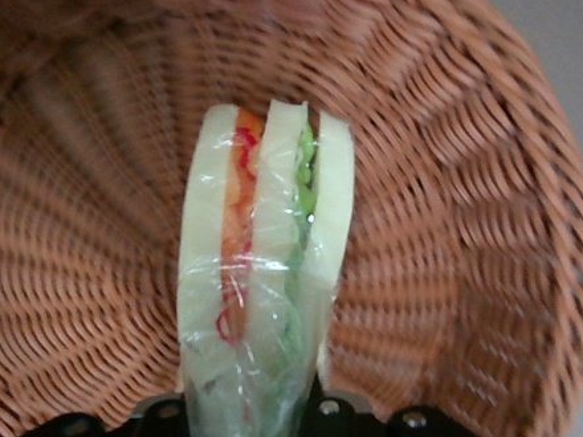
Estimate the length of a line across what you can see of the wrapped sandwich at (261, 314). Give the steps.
Real size ≈ 4.1 cm
Edges: (177, 300), (327, 325)
Size in pixels = √((327 − 177)² + (325 − 300)²) = 152 px
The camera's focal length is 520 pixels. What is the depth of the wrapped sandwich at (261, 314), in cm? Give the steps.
Depth = focal length × real size ÷ size in pixels = 520 × 4.1 ÷ 152 = 14.0 cm
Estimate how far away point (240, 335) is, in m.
0.132
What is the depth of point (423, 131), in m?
0.200
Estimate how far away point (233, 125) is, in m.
0.160
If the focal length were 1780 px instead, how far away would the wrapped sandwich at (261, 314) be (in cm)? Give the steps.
Depth = focal length × real size ÷ size in pixels = 1780 × 4.1 ÷ 152 = 48.0 cm
